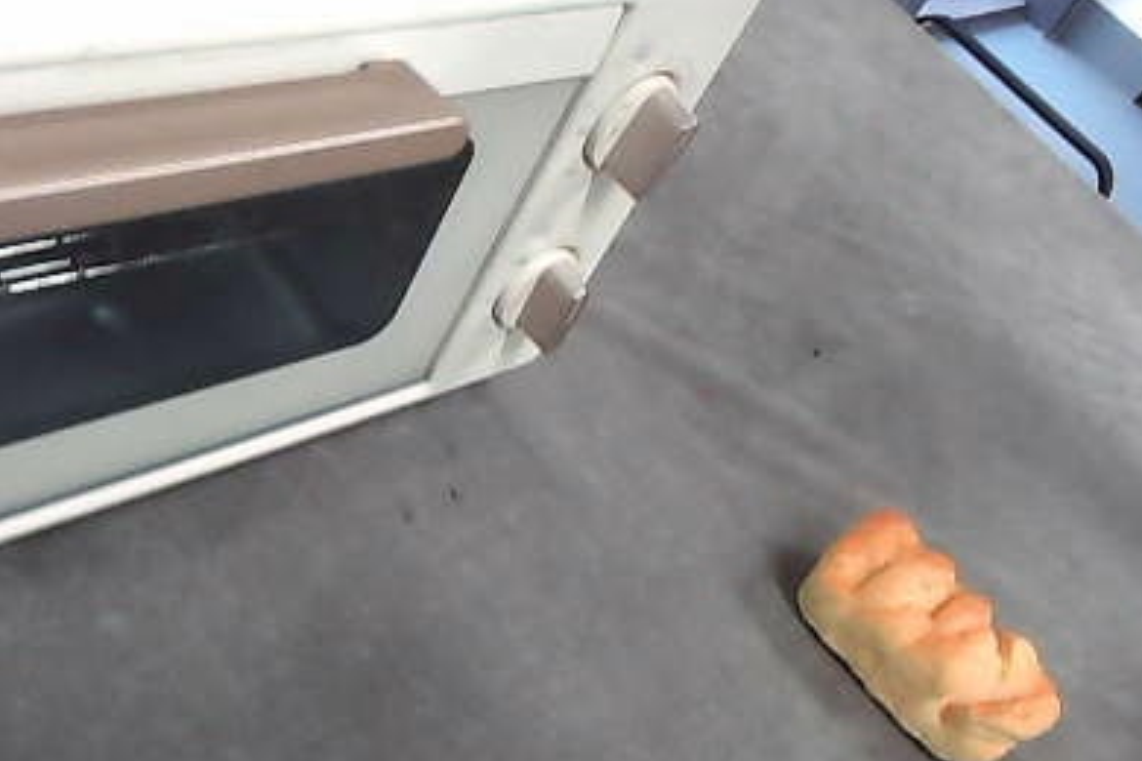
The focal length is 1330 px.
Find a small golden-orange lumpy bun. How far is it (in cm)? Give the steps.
Position in the image: (926, 636)
Edge pixels: (830, 545), (1023, 745)
Size in the image = √((1023 - 830)² + (745 - 545)²) = 278 px
True size ≈ 10.5 cm
Distance from the camera = focal length · true size / size in the image = 1330 · 10.5 / 278 = 50.2 cm
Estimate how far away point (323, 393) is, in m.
0.469
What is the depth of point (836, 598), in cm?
53.3
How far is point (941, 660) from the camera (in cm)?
50.7
